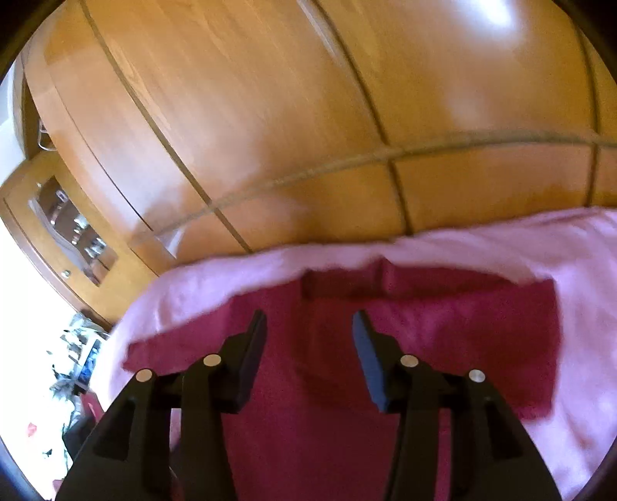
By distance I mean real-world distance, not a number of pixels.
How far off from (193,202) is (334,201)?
1.156ft

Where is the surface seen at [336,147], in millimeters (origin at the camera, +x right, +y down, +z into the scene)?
(46, -170, 338)

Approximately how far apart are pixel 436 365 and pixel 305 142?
1.159ft

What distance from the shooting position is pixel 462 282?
0.227 meters

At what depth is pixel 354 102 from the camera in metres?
0.270

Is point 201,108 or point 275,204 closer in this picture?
point 201,108

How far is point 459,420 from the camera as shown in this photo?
53 millimetres

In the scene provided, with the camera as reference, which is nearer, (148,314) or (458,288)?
(458,288)

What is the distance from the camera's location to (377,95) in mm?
250

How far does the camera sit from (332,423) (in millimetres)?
207

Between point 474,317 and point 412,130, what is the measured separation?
253mm

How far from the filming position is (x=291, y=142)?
1.153 feet

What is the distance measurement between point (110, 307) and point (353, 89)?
2302 millimetres

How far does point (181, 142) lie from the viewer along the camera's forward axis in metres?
0.396

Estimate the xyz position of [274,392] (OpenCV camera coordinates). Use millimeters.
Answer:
(-40, 167, 260)

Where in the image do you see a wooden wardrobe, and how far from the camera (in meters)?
(269,115), 0.319 meters

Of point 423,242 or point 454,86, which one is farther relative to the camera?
point 423,242

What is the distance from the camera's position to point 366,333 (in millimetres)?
96
